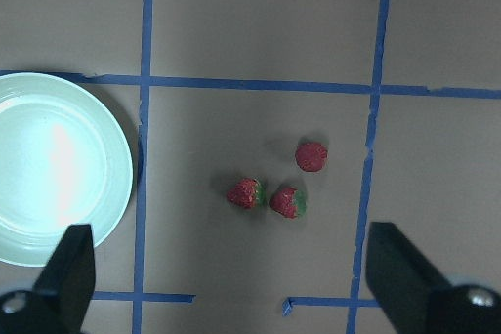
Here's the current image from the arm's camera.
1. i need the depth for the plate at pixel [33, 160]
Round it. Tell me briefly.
The plate at pixel [33, 160] has a depth from the camera of 18 in.
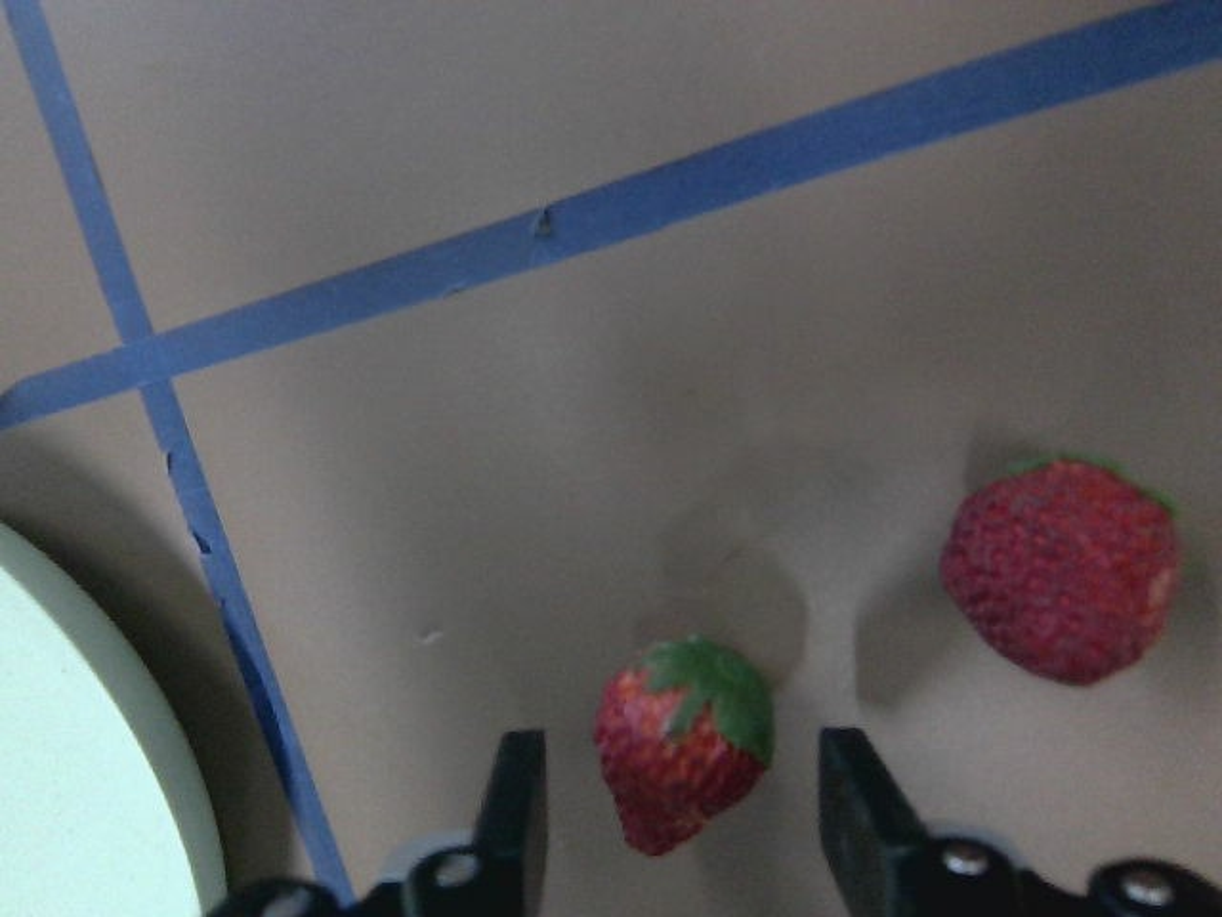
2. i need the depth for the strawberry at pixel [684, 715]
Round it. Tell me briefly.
The strawberry at pixel [684, 715] has a depth from the camera of 6 in.
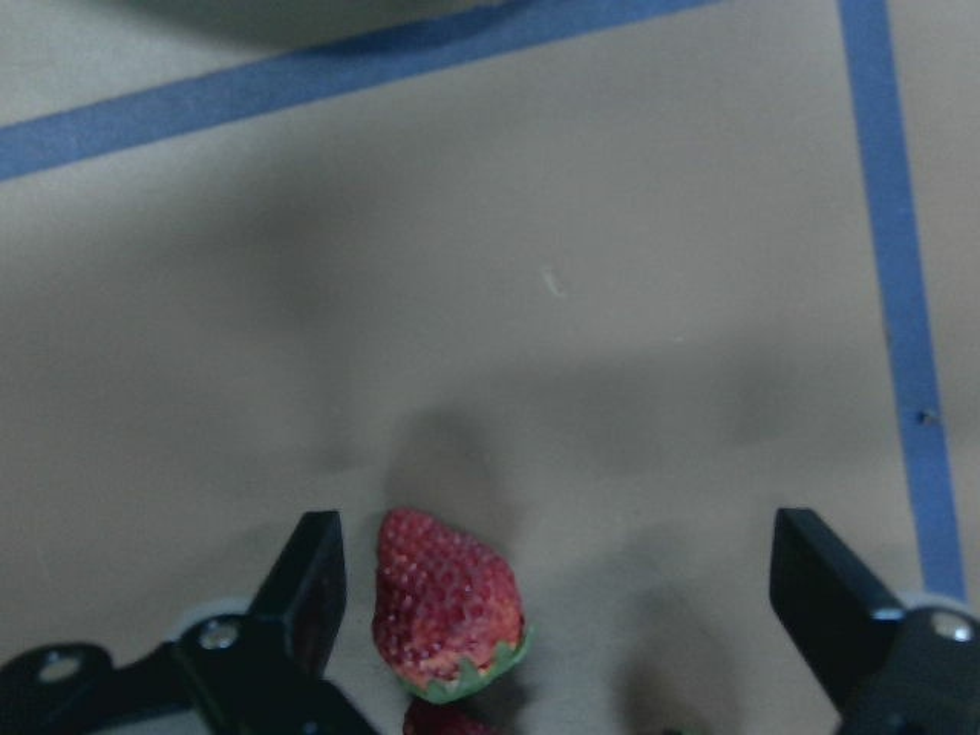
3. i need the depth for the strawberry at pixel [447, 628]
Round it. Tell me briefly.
The strawberry at pixel [447, 628] has a depth from the camera of 5 in.
